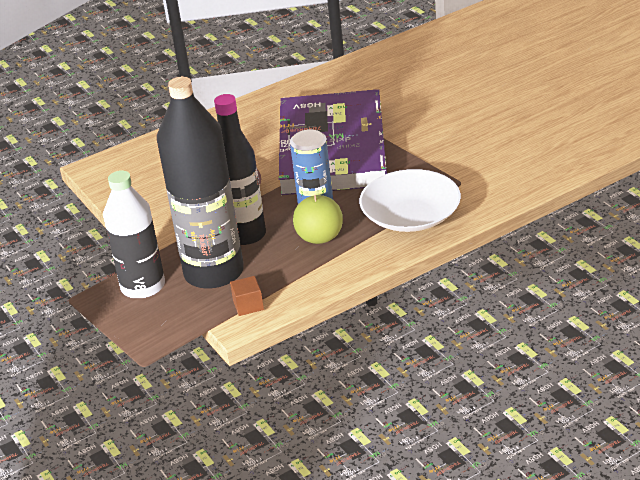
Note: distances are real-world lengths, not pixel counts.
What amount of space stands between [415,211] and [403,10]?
263.1 centimetres

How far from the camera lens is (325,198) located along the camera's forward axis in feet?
6.59

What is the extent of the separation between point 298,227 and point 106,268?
170.0cm

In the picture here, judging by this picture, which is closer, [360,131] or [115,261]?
[115,261]

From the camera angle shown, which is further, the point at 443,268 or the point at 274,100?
the point at 443,268

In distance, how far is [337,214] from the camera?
2000mm

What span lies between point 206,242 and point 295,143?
0.669 ft

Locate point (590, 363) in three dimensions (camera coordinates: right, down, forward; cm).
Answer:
(61.3, 28.0, 315.3)

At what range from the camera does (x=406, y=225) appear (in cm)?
203.7

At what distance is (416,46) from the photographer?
2472 millimetres

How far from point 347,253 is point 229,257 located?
0.18 m

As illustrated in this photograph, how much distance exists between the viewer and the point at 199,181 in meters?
1.86

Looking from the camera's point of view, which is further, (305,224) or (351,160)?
(351,160)

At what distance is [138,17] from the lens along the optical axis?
473.6cm

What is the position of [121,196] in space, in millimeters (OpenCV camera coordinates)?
(-269, -59, 1884)

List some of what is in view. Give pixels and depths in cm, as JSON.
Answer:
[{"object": "bottle", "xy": [199, 190], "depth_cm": 187.0}, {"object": "cube", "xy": [247, 296], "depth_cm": 189.7}]

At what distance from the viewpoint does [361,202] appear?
2.05 m

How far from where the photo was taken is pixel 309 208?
6.536ft
